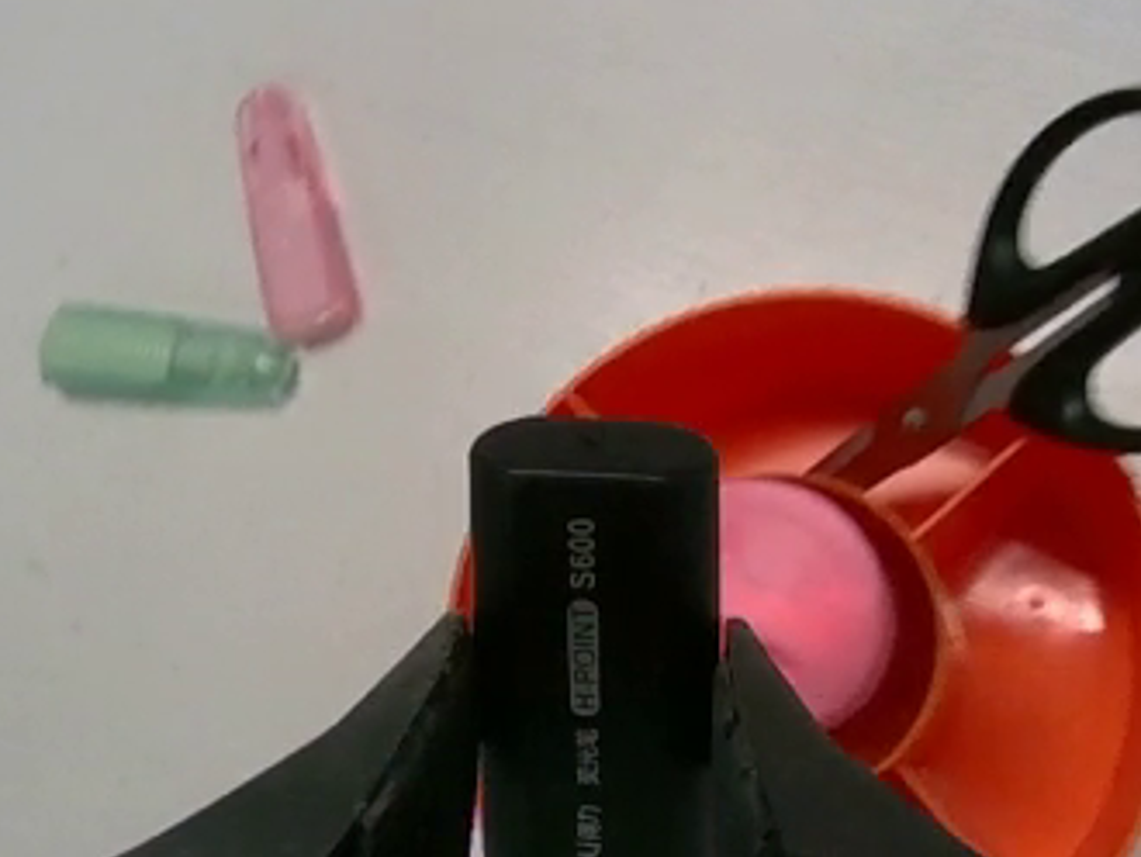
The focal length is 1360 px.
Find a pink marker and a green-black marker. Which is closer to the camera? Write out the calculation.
Pink marker: pixel (305, 285), depth ≈ 41.0 cm
Green-black marker: pixel (592, 509), depth ≈ 12.9 cm
Comparison: 12.9 < 41.0
Closer to the camera: green-black marker
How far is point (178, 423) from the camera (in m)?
0.424
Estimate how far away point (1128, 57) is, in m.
0.375
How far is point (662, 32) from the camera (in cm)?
41.1
